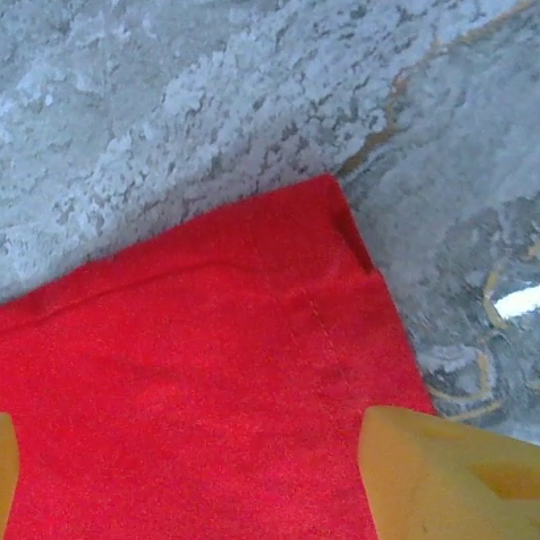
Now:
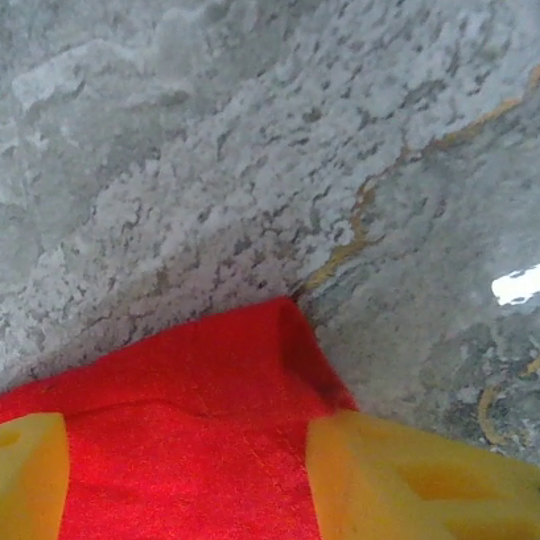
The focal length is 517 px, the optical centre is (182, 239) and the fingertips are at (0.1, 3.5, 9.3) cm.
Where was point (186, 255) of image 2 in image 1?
[240, 141]
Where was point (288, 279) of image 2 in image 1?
[326, 164]
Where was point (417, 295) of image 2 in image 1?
[437, 180]
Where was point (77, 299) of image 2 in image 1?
[138, 183]
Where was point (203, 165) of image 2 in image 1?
[262, 57]
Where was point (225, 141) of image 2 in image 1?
[283, 35]
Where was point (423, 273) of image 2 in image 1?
[443, 159]
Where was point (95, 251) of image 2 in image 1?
[160, 137]
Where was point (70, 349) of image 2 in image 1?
[126, 233]
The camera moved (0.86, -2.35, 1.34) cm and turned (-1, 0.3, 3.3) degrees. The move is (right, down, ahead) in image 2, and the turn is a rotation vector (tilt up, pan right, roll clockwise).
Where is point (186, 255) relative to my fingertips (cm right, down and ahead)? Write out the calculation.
Match in image 1: (240, 141)
Lens distortion: small
Corrected for the turn = (240, 141) rotated by (1, -0.3, -3.3) degrees = (231, 129)
Disparity in y = 129 - 255 = -126 px
Pixels from centre = 129 - 239 = -110 px
Depth = (focal length · move down - pixels from centre · move ahead) / disparity = (517 · (-2.35) - (-110) · 1.34) / (-126) = (-1214.95 - (-147.4)) / (-126) = -1067.55 / (-126) = 8.5 cm
Right of the camera = (x - centre x) · depth / focal length = (186 - 182) · 8.5 / 517 = 0.1 cm
Down from the camera = (y - centre y) · depth / focal length = (255 - 239) · 8.5 / 517 = 0.3 cm
Offset = (right, down, depth) - fingertips = (0.1, 0.3, 8.5) - (0.1, 3.5, 9.3) = (0.0, -3.2, -0.8) cm
Between the fingers? no
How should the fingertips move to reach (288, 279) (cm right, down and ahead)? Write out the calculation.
Match in image 1: (326, 164)
Lens distortion: small
Corrected for the turn = (326, 164) rotated by (1, -0.3, -3.3) degrees = (319, 147)
Disparity in y = 147 - 279 = -132 px
Pixels from centre = 147 - 239 = -92 px
Depth = (focal length · move down - pixels from centre · move ahead) / disparity = (517 · (-2.35) - (-92) · 1.34) / (-132) = (-1214.95 - (-123.28)) / (-132) = -1091.67 / (-132) = 8.3 cm
Right of the camera = (x - centre x) · depth / focal length = (288 - 182) · 8.3 / 517 = 1.7 cm
Down from the camera = (y - centre y) · depth / focal length = (279 - 239) · 8.3 / 517 = 0.6 cm
Offset = (right, down, depth) - fingertips = (1.7, 0.6, 8.3) - (0.1, 3.5, 9.3) = (1.6, -2.9, -1.0) cm
Between the fingers? no
